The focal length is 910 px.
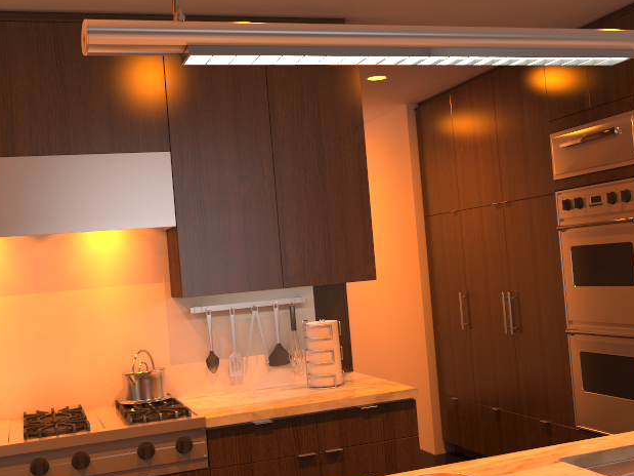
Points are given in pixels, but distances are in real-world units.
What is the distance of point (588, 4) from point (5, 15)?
8.52 feet

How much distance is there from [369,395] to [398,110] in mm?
3508

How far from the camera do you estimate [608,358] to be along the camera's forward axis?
4.57 m

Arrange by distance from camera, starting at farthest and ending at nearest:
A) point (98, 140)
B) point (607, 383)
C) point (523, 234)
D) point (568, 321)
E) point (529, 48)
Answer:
point (523, 234) > point (568, 321) > point (607, 383) > point (98, 140) > point (529, 48)

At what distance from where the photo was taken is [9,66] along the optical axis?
3.74 m

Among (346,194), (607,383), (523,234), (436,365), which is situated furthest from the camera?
(436,365)

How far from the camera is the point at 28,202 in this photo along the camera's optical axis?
3.73 m

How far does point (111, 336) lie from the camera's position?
4.10 meters

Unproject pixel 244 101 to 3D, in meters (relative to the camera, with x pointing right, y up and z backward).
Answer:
(-0.32, 0.60, -4.02)

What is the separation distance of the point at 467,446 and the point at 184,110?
3433 millimetres

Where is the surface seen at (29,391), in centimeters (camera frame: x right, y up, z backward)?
(-123, -66, -399)

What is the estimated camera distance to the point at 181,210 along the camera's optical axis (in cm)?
391

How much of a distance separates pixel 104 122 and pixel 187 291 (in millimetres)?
781

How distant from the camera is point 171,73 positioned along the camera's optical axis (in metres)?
3.93

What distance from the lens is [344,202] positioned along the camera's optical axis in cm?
414

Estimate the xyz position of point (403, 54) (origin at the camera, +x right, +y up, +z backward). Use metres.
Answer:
(0.15, 0.33, -1.62)

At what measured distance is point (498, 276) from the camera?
5.65m

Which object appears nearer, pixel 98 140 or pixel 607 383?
pixel 98 140

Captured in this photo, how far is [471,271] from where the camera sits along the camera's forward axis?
19.7ft

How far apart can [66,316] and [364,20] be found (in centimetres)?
191

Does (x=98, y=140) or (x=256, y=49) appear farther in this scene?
(x=98, y=140)

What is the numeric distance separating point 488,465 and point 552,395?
9.75ft

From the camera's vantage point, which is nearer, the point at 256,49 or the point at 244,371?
the point at 256,49
